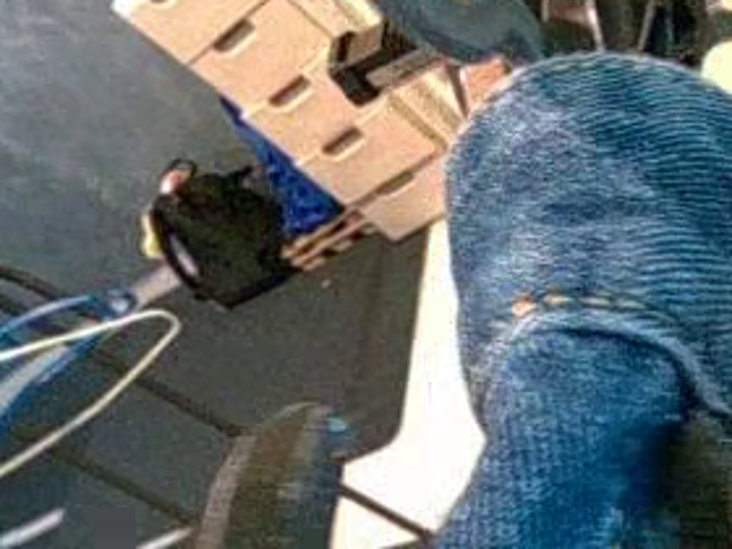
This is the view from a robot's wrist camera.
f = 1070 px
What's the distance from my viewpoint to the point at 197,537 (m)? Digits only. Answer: 0.083
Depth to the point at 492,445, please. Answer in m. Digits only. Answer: 0.110
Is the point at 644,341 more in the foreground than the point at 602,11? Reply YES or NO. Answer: YES
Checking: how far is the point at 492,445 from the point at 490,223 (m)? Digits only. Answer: 0.032
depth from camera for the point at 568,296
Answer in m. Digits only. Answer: 0.117
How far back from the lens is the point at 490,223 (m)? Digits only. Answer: 0.131
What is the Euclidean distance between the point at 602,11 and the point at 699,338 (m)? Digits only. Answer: 0.066
